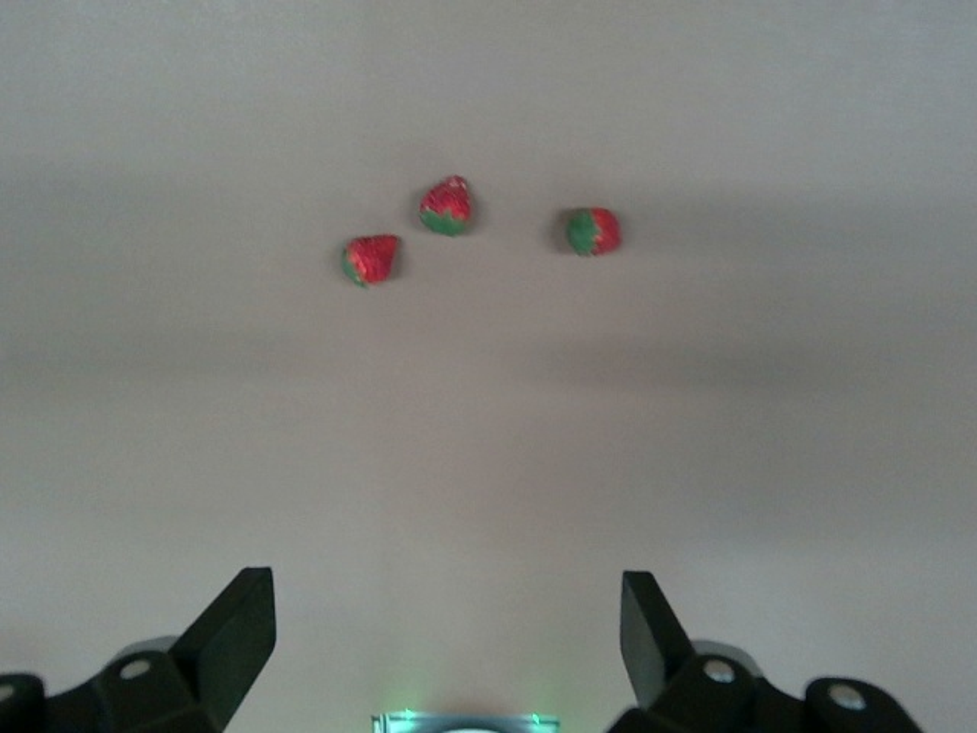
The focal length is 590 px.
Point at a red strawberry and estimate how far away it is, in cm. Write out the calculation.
Pixel: (446, 205)
Edges: (445, 179), (445, 234)
Size in the image = 234 - 179 = 55 px
Physical size ≈ 3.5 cm
Distance from the camera = focal length * physical size / size in the image = 590 * 3.5 / 55 = 37.5 cm
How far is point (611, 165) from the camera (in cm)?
37.4
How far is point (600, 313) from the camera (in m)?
0.418
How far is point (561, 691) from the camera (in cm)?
59.9
